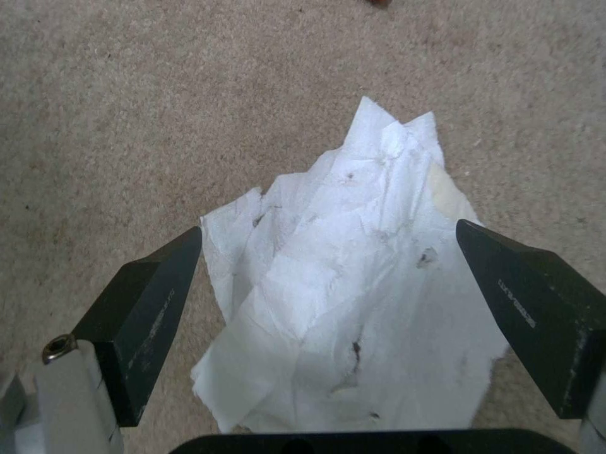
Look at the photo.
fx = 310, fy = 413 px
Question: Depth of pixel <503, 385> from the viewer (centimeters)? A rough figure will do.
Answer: Approximately 13 cm

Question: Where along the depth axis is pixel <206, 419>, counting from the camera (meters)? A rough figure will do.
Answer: Approximately 0.13 m

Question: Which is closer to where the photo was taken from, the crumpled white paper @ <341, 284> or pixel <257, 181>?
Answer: The crumpled white paper @ <341, 284>

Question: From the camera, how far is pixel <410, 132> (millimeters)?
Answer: Approximately 151 mm

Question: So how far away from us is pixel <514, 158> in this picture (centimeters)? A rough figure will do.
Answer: Approximately 16 cm

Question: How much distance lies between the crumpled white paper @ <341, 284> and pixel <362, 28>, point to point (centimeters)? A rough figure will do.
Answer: Approximately 12 cm

